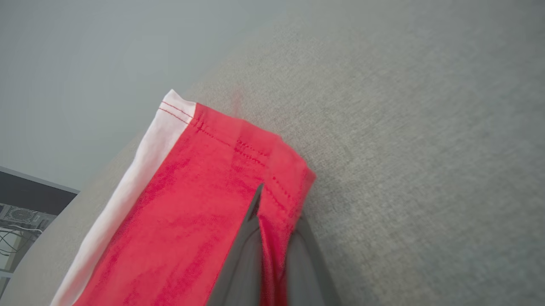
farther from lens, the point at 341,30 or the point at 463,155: the point at 341,30
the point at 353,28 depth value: 4.9 inches
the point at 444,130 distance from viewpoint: 3.0 inches
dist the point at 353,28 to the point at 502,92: 3.4 inches
